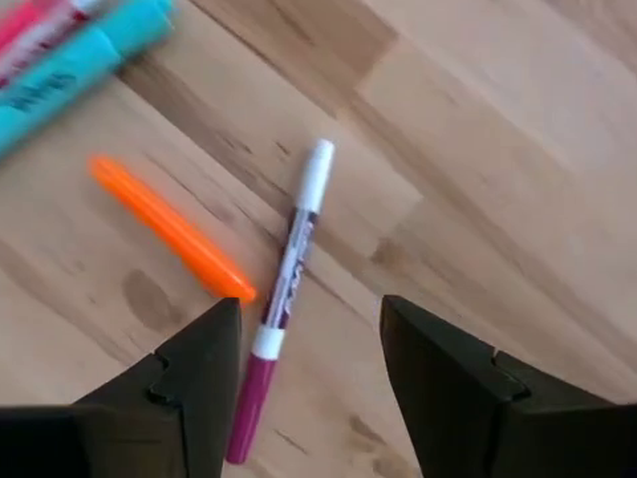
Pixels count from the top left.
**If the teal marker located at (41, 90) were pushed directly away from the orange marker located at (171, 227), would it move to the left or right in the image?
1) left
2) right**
1)

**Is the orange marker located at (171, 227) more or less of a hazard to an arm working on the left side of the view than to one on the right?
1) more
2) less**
1)

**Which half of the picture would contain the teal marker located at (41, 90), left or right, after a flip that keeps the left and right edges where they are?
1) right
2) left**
2)

